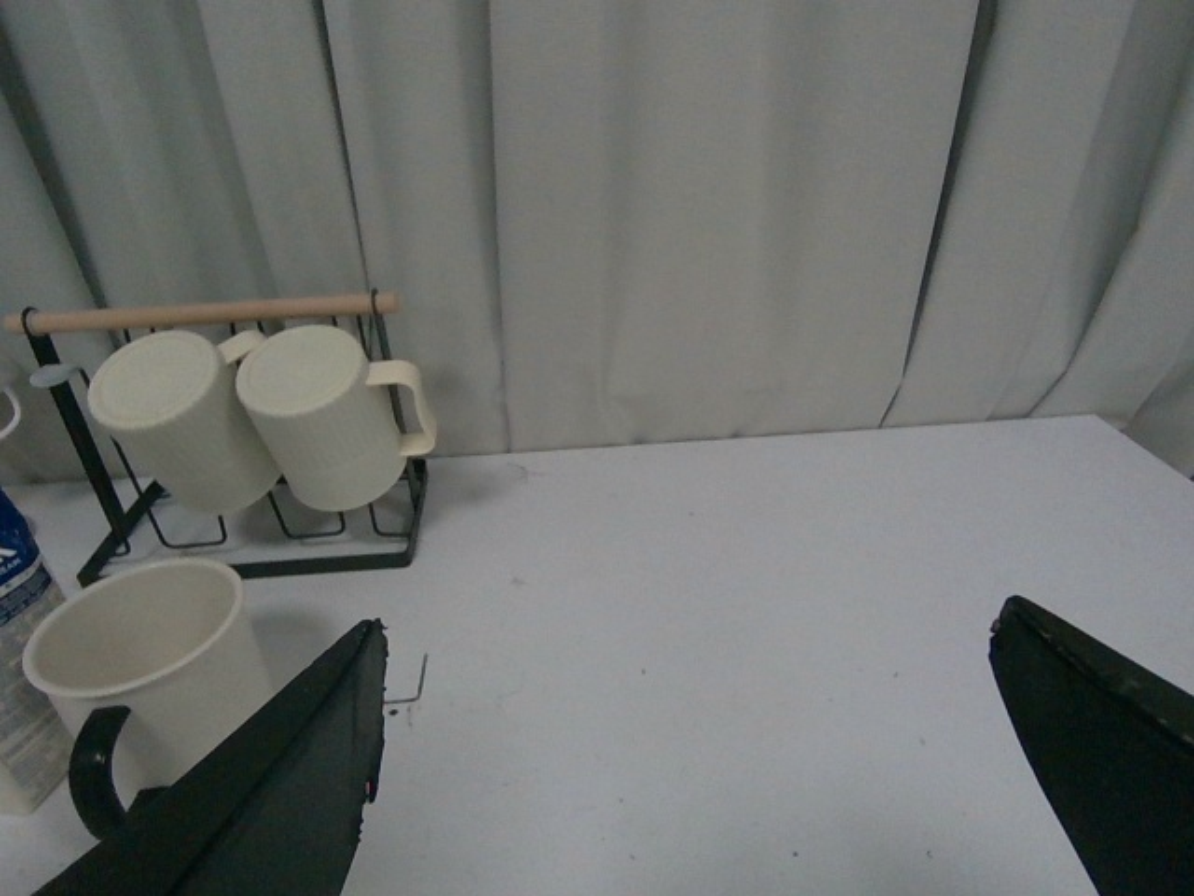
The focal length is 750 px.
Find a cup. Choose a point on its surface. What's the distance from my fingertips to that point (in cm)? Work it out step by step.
Where the fingertips would meet: pixel (656, 623), depth ≈ 10.0 cm
Cup: pixel (312, 392), depth ≈ 42.6 cm
Forward = object depth − fingertip depth = 42.6 − 10.0 = 32.6 cm
Right of the fingertips ≈ -17.2 cm
Down from the fingertips ≈ -5.9 cm
Straight-line distance = √(forward² + right² + down²) = √(32.6² + (-17.2)² + (-5.9)²) = 37.3 cm
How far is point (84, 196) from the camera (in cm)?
49.9
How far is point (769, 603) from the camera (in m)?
0.488
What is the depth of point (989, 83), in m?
0.489
